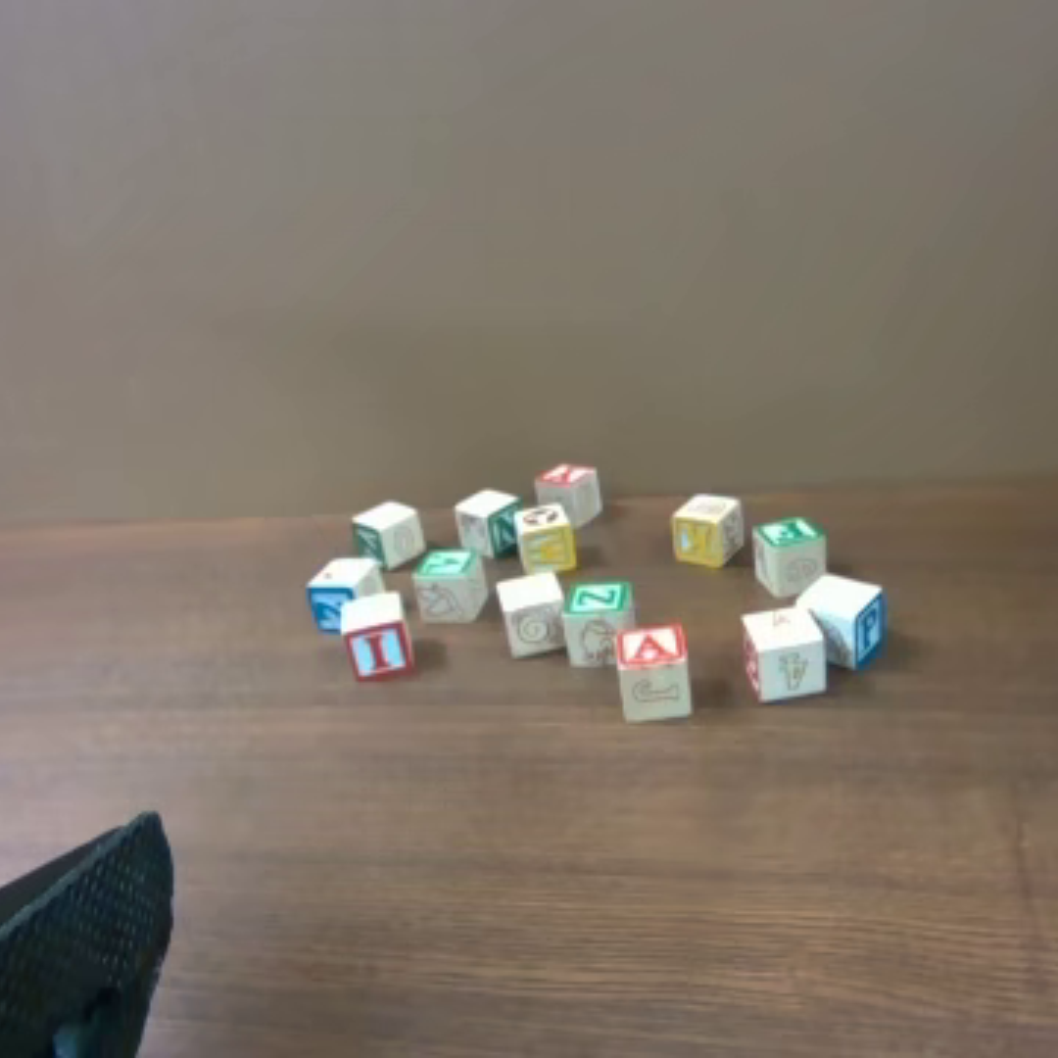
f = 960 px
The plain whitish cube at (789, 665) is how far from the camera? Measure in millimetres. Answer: ~416 millimetres.
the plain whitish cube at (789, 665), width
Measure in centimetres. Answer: ~3.4 centimetres.
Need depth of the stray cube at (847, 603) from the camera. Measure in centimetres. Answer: ~43.6 centimetres.
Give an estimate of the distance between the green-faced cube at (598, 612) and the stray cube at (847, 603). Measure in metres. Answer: ~0.117 metres.
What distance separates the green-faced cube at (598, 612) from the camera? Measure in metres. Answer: ~0.457 metres.
